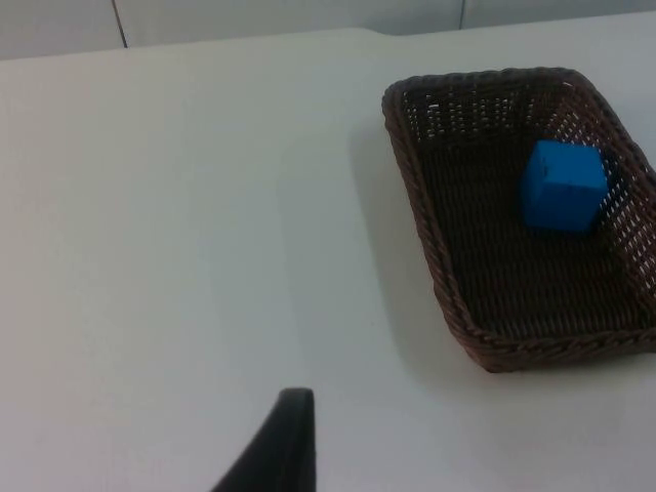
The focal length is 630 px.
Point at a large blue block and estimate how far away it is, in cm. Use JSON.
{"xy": [562, 187], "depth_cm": 48.4}
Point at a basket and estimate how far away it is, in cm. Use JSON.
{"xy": [419, 206], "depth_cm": 45.8}
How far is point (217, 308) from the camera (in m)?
0.483
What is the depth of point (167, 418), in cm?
42.4
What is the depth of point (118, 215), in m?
0.547
